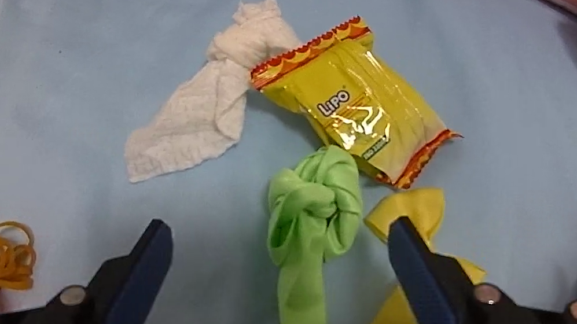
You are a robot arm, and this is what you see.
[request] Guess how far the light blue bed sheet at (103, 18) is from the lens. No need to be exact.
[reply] around 22 cm
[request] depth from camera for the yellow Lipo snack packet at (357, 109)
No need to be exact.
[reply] around 15 cm
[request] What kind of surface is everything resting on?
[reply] Everything is resting on a plain light blue surface that looks like cloth.
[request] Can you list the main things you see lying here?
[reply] Snack packet, white, green and yellow cloths, rubber bands
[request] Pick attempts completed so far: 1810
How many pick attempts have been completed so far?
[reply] So far, 1810 pick attempts have been completed.
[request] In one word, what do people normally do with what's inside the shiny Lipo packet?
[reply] Eat
